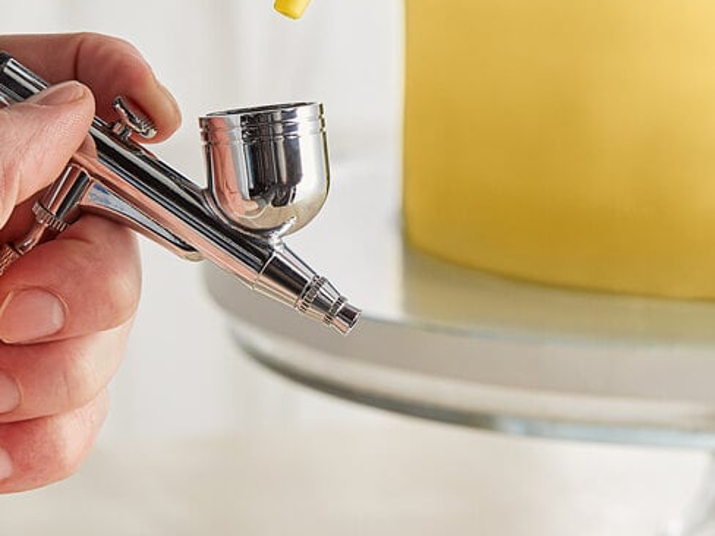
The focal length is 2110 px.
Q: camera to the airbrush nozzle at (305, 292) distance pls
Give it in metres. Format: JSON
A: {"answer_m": 0.406}
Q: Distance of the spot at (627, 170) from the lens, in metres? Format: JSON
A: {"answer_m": 0.500}
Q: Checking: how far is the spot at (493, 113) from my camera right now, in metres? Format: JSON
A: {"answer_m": 0.521}
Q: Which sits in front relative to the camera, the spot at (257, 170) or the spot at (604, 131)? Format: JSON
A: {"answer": "spot at (257, 170)"}
